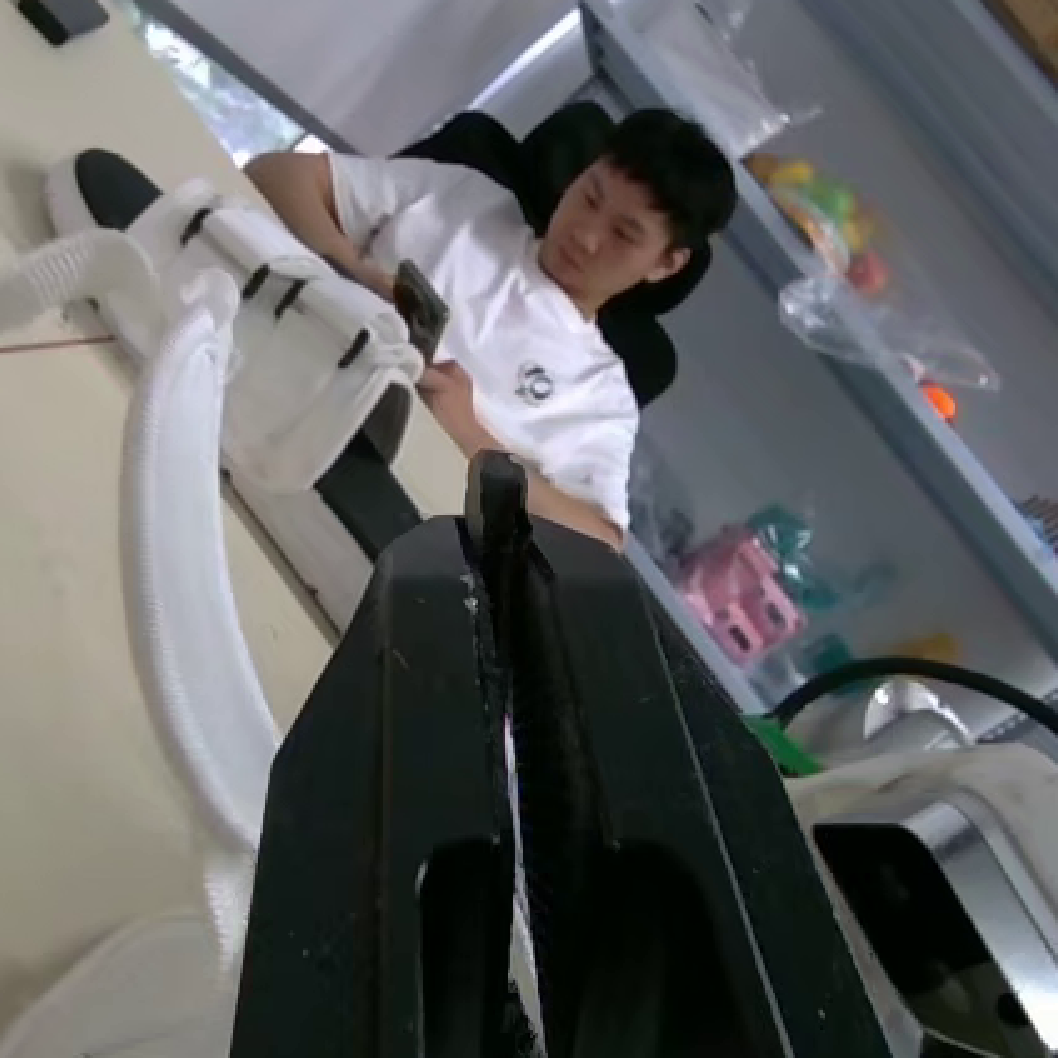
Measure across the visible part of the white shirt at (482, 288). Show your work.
Real span: about 50.4 cm
Edge pixels: (391, 161), (627, 490)
Span in the image = sqrt((627 - 391)^2 + (490 - 161)^2) = 405 px
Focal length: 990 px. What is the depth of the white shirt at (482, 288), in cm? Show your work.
Distance = focal length * real span / span in the image = 990 * 50.4 / 405 = 123.2 cm
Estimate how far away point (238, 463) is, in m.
0.325
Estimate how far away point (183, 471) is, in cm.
12.8
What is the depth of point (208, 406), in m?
0.136
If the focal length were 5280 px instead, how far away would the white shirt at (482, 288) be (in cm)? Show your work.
Distance = focal length * real span / span in the image = 5280 * 50.4 / 405 = 657.1 cm
